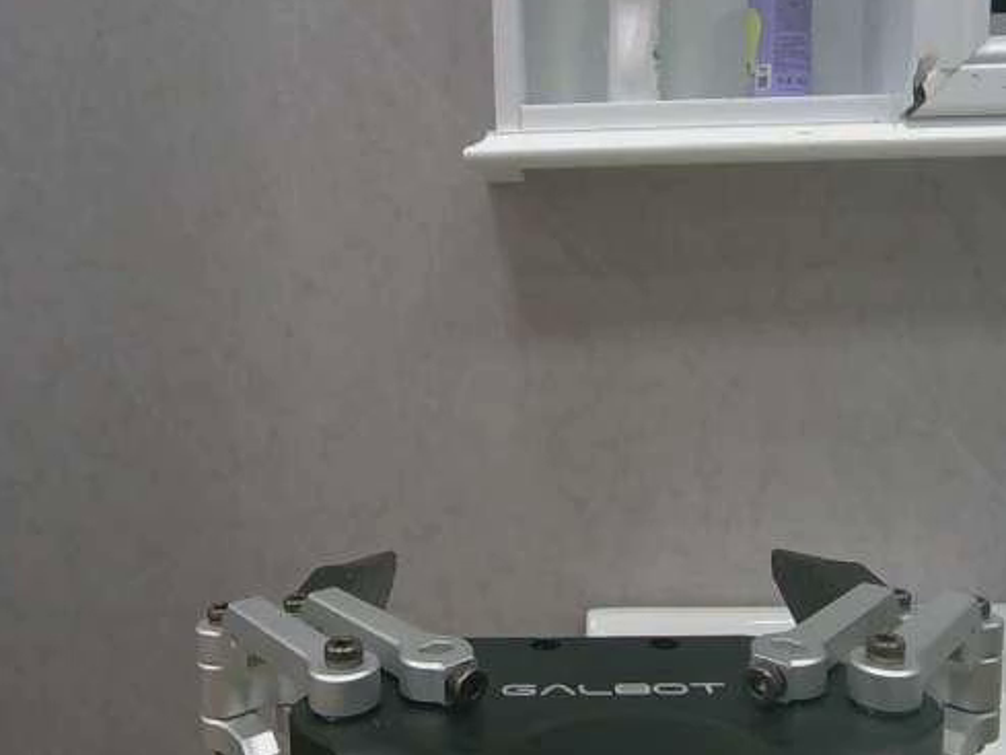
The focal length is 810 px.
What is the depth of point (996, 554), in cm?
68.6
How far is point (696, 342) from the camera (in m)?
0.671
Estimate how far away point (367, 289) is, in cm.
68.1
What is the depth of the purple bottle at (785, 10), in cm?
54.9
